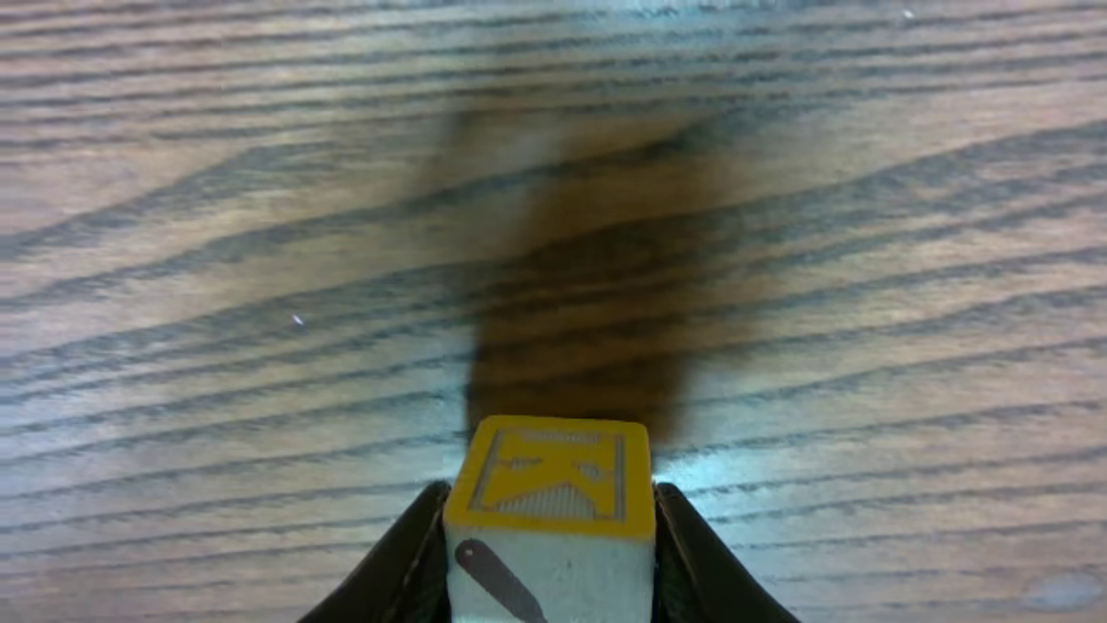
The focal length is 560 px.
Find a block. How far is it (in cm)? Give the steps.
Position in the image: (547, 516)
Edge pixels: (443, 519), (654, 519)
Apparent span = 654 - 443 = 211 px
Real span ≈ 3.0 cm
Distance = focal length * real span / apparent span = 560 * 3.0 / 211 = 8.0 cm
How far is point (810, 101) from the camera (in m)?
0.082
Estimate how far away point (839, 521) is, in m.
0.108
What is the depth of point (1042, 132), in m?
0.082
